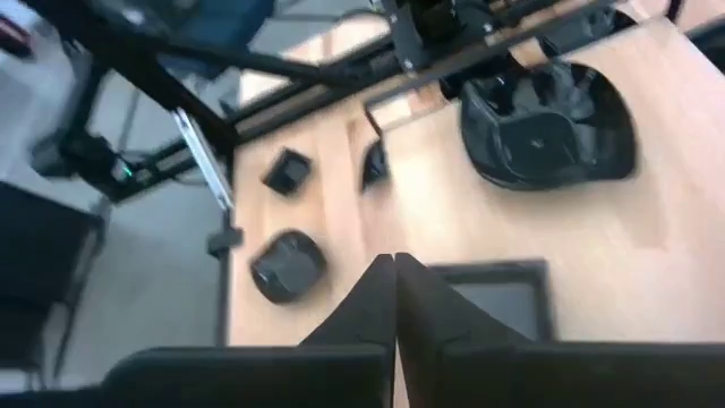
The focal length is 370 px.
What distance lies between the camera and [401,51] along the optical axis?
1.625 feet

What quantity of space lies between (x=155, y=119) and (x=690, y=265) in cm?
283.0

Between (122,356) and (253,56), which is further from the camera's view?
(122,356)

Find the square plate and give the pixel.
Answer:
[487,300]

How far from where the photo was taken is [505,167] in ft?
0.66

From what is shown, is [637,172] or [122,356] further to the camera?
[122,356]

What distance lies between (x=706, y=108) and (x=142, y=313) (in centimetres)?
201.6

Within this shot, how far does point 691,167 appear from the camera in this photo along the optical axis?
18.5 centimetres

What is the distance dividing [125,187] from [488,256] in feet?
2.19

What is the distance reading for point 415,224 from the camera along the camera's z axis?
9.28 inches

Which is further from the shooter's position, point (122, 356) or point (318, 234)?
point (122, 356)

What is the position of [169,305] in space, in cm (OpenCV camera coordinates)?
(-86.8, 44.8, 166.2)

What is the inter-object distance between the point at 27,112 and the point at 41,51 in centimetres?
116.3

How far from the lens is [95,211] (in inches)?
89.45

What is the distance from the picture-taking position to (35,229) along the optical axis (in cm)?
192.9

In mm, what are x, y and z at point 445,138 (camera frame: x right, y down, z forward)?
(60, -48, 256)

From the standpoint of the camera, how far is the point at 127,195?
66.9 cm

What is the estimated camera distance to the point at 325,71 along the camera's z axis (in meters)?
0.51
